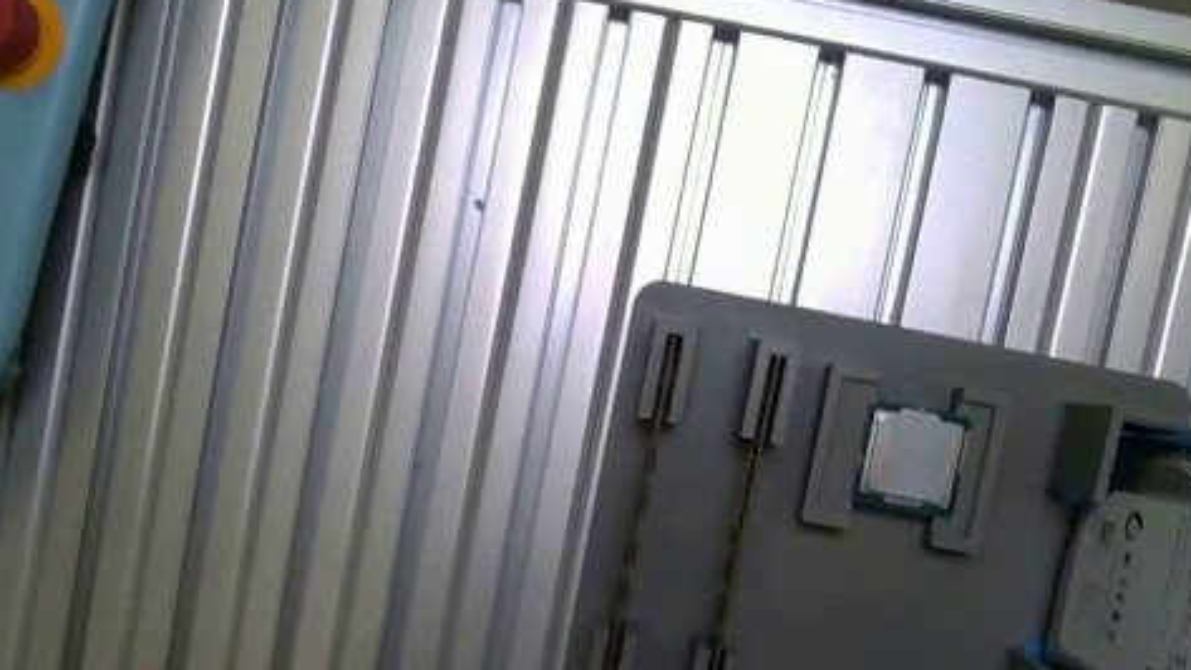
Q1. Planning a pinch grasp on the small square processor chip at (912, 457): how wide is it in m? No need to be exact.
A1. That'd be about 0.03 m.

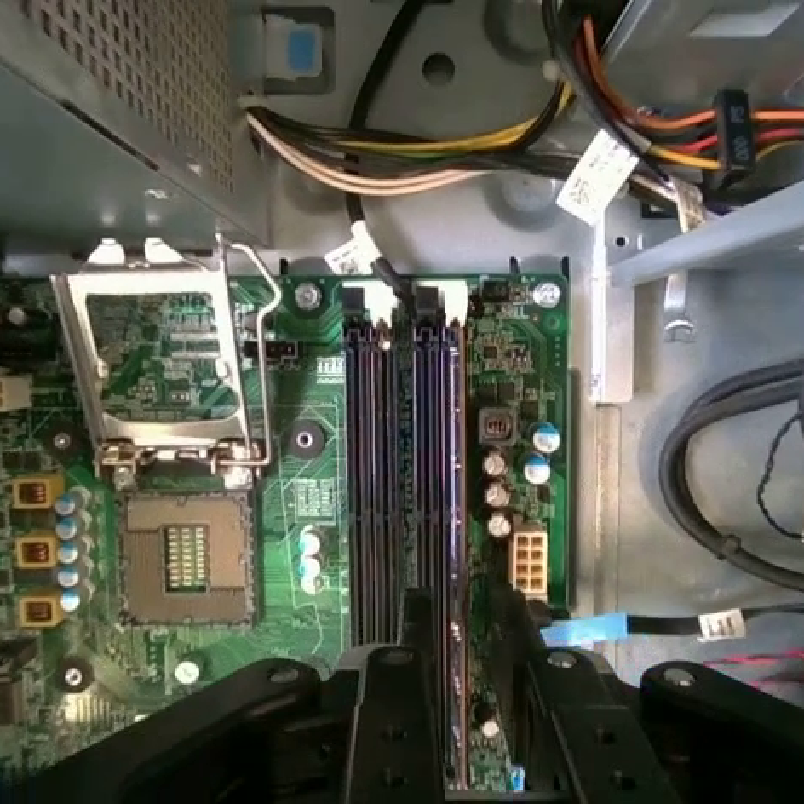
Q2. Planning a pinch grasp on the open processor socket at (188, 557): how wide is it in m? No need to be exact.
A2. That'd be about 0.04 m.

